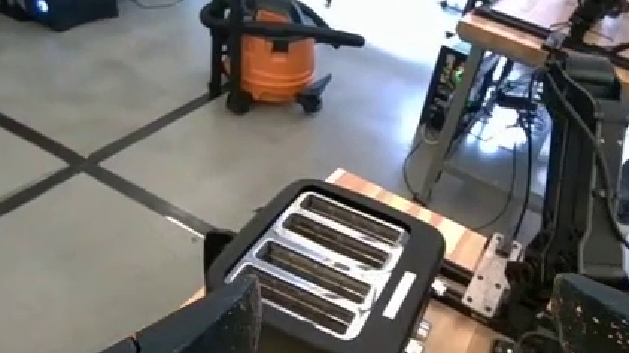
Going by depth from the camera, is the spot at column 447, row 258 the nearer one relative to the spot at column 608, row 253? No.
For this image, determine the depth of the spot at column 125, row 274. Report lengths in centimetres. 185
I'd like the distance from the camera to the spot at column 142, row 109. Report lengths in centimetres. 282
In this photo, does the spot at column 91, row 27 lie less than 200 centimeters from the point the shot was taken from? No.
Can you tell me which is farther away, the spot at column 240, row 192 or the spot at column 613, row 239? spot at column 240, row 192
Measure the spot at column 125, row 274 to the spot at column 608, row 253, straight line. Report lengths in centimetres. 171
how far away is the spot at column 447, row 258 from the spot at column 240, row 192
Report lengths in centimetres. 163
